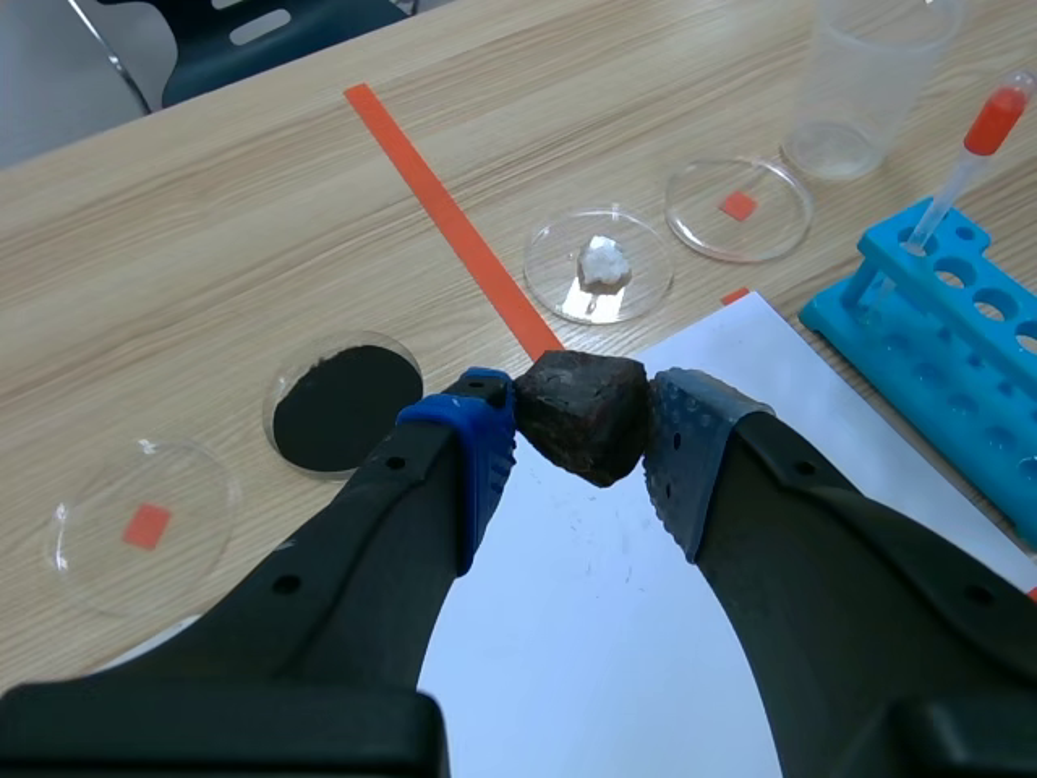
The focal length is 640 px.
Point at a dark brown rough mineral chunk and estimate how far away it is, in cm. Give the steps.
Pixel: (580, 404)
Edges: (516, 418), (648, 418)
Apparent size = 648 − 516 = 132 px
Physical size ≈ 2.9 cm
Distance = focal length × physical size ÷ apparent size = 640 × 2.9 ÷ 132 = 14.1 cm
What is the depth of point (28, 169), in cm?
46.8
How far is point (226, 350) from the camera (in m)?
0.377
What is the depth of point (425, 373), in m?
0.362
